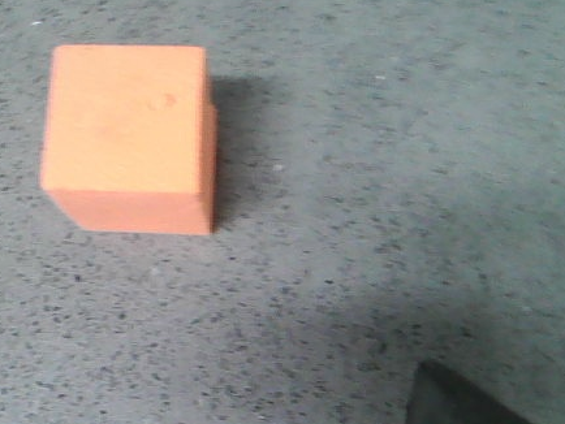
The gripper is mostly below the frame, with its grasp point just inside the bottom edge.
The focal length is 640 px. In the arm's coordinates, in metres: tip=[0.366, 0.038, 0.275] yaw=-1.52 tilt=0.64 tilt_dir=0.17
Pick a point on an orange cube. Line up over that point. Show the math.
Orange cube: at (130, 116)
Spot straight below the gripper: (243, 418)
Error right in the image ≈ -0.036 m
Error up in the image ≈ 0.112 m
Image right, in the arm's axes = (cos(yaw), sin(yaw)) = (cos(-1.52), sin(-1.52)) = (0.051, -0.999)
Image up, in the arm's axes = (-sin(yaw), cos(yaw)) = (0.999, 0.051)
Move = error right × image right + error up × image up = -0.036 × (0.051, -0.999) + 0.112 × (0.999, 0.051) = (0.110, 0.042) m
Target = tip + move = (0.366, 0.038) + (0.110, 0.042) = (0.476, 0.080) m
Length of the move = √(0.110² + 0.042²) = 0.118 m
Already lined up (within 0.02 m)? 0.118 ≥ 0.02, so no
